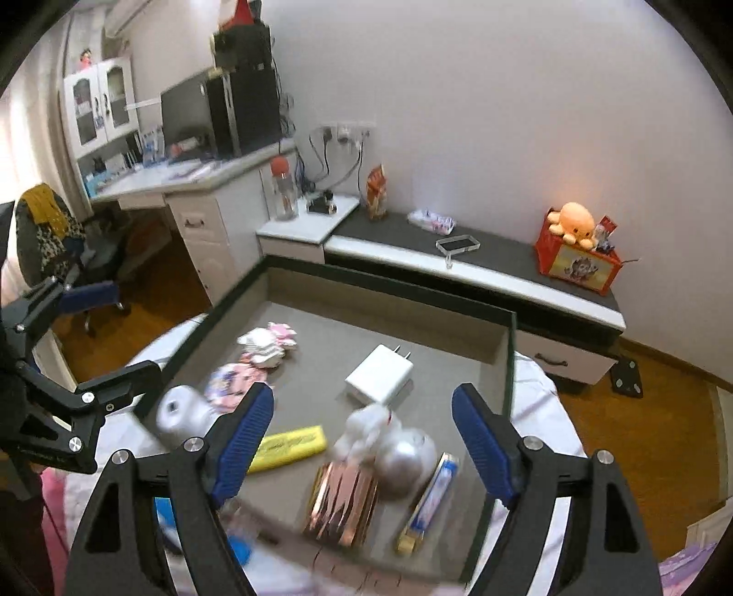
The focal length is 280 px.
Q: Give the depth of the shallow grey tray at column 504, row 349 relative to the camera.
A: roughly 0.241 m
Q: Q: distance between the white charger at column 379, row 378 and the shallow grey tray at column 504, row 349?
A: roughly 0.121 m
Q: Tell me if the point at column 372, row 139 is nearer to the camera than 0.67 m. Yes or no?
A: no
Q: which one closer to camera, the coppery pack at column 344, row 500 or the yellow bar at column 289, row 443?
A: the coppery pack
Q: Estimate depth: the white charger at column 379, row 378.
A: roughly 0.235 m
Q: Compute the depth of the silver ball at column 406, row 454 in camera coordinates.
A: roughly 0.170 m
